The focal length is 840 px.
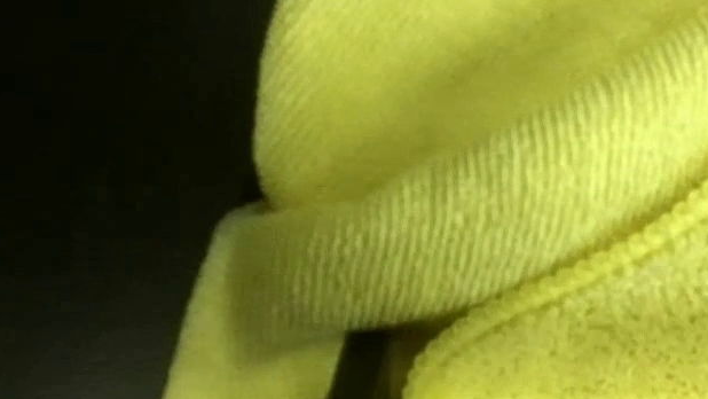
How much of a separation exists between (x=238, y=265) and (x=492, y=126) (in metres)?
0.052

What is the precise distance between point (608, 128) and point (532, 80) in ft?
0.082

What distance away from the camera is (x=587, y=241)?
0.466 feet

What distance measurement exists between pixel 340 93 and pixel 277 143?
0.014m

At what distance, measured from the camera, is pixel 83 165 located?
0.172 m

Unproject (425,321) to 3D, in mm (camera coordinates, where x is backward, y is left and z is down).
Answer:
(-145, -12, 21)

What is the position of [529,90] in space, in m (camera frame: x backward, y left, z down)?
(-0.157, -0.033, -0.021)

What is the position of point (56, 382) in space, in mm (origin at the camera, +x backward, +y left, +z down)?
(-177, 59, 37)

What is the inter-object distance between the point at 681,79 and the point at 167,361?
0.114 m

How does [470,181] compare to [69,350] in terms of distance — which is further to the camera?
[69,350]

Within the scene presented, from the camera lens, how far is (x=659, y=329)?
0.497ft

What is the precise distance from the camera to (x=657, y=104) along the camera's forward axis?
137 millimetres

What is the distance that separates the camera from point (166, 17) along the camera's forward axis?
0.554 feet

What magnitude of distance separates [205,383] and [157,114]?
0.054m

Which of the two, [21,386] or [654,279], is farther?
[21,386]

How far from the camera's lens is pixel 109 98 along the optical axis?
0.170 meters

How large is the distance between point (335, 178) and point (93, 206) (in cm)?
5.2

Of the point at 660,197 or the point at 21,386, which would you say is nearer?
the point at 660,197

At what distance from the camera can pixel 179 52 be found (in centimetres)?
17.0

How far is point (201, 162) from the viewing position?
0.172 meters

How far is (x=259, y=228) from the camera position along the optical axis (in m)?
0.148
